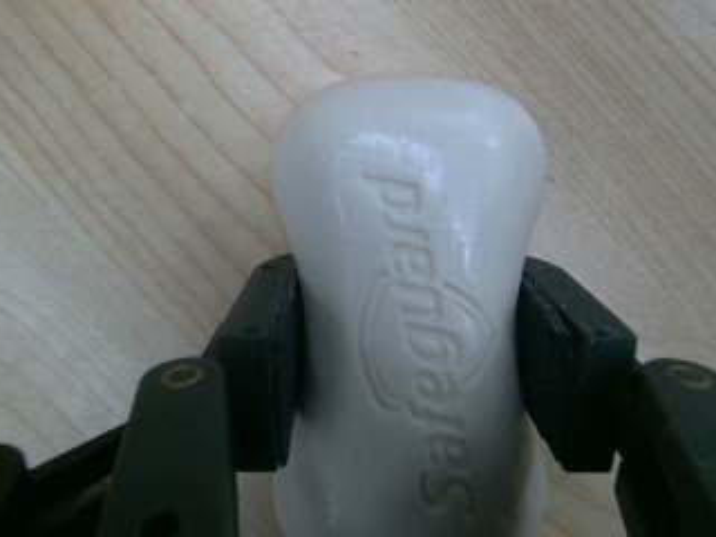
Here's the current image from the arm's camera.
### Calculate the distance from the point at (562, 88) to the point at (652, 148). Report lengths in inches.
Approx. 1.0 inches

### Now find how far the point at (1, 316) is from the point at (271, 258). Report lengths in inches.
Approx. 2.5 inches

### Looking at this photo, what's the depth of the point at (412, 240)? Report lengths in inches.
Approx. 2.6 inches

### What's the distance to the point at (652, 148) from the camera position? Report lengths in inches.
Approx. 4.2 inches

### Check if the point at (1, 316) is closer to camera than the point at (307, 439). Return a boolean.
False

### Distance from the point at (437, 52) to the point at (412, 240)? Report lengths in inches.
Approx. 2.4 inches

